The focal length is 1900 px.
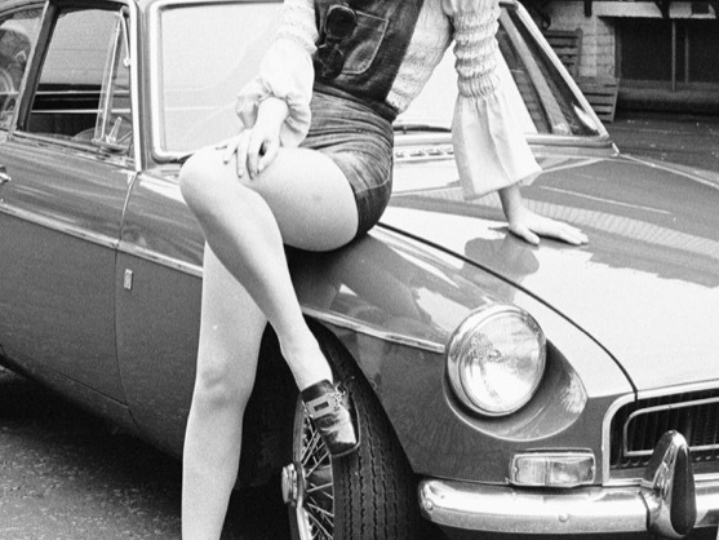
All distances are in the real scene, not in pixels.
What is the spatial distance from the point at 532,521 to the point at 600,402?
0.82 feet

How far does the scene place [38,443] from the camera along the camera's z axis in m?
5.56

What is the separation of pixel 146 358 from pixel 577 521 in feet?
4.34

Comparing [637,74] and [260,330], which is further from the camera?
[637,74]

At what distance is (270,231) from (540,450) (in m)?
0.66

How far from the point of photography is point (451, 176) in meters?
4.55

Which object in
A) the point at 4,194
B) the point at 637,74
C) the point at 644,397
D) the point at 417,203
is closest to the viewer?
the point at 644,397

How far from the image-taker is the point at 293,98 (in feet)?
12.2

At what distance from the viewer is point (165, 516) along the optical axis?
4.82m

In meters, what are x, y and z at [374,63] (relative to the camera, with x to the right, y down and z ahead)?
(0.03, -0.42, 3.89)

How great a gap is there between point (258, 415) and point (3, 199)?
1.42m

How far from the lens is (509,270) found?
3.79 m

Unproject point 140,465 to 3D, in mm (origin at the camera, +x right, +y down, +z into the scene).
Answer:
(-609, 542, 5294)

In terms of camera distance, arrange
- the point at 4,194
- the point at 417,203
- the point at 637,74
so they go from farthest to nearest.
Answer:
the point at 637,74 > the point at 4,194 > the point at 417,203

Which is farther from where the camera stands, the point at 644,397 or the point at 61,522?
the point at 61,522

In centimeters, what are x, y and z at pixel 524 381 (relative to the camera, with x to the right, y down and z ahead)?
(31, 21, 355)

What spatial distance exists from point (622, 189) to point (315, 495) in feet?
3.86

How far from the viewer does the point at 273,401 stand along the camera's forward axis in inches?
160

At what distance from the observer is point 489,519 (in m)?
3.49

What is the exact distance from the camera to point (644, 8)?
1585 cm

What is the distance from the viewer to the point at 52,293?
16.0ft

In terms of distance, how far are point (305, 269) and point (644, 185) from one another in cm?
111
